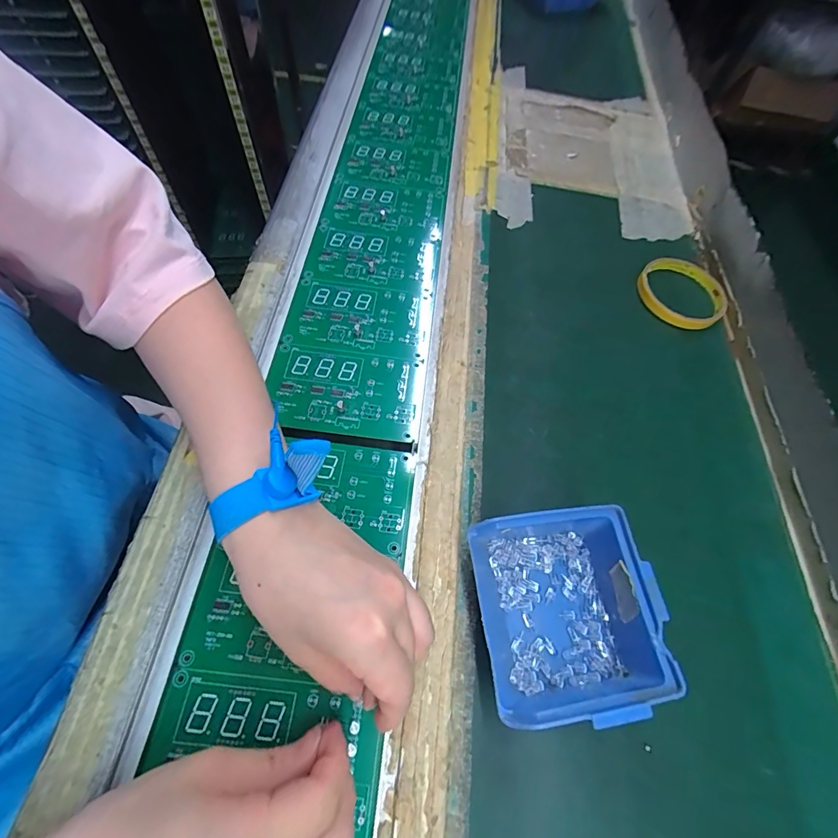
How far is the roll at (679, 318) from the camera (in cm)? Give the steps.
Opposite edges: (637, 294), (725, 294)
Physical size ≈ 8.7 cm
Size in pixels = 725 - 637 = 88 px
Focal length ≈ 420 px
Distance from the camera = focal length * physical size / size in pixels = 420 * 8.7 / 88 = 41.5 cm
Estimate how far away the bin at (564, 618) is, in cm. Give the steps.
Opposite edges: (562, 508), (601, 729)
Physical size ≈ 13.2 cm
Size in pixels = sqrt((601 - 562)^2 + (729 - 508)^2) = 224 px
Distance from the camera = focal length * physical size / size in pixels = 420 * 13.2 / 224 = 24.8 cm
